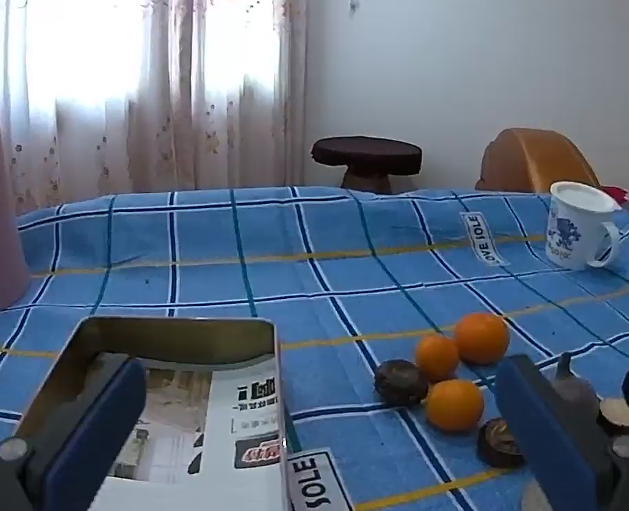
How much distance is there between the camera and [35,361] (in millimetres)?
285

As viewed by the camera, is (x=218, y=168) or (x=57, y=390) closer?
(x=57, y=390)

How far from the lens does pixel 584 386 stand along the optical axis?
0.738ft

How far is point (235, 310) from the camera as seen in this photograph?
386 millimetres

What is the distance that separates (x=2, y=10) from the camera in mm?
701

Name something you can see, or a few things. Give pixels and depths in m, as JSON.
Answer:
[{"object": "white mug", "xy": [579, 226], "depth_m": 0.458}, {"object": "open pink tin box", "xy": [173, 463], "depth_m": 0.221}, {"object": "stool", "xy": [366, 160], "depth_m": 2.136}]

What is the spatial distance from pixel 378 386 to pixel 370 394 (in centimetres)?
1.8

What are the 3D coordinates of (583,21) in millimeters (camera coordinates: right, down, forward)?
(1661, -1420, 1897)

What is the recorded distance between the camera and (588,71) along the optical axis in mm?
2012

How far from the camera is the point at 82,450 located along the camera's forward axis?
0.235ft

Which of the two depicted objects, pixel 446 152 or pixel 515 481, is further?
pixel 446 152

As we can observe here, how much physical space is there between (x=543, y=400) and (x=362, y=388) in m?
0.22

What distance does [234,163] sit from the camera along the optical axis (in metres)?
2.02

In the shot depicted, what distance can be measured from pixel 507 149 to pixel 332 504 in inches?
67.64

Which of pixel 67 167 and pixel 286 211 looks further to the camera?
pixel 67 167

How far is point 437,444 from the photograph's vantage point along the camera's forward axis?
0.24 meters

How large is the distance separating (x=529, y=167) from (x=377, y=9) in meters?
1.62

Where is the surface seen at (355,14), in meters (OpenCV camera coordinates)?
(0.261, -1.525, 2.351)
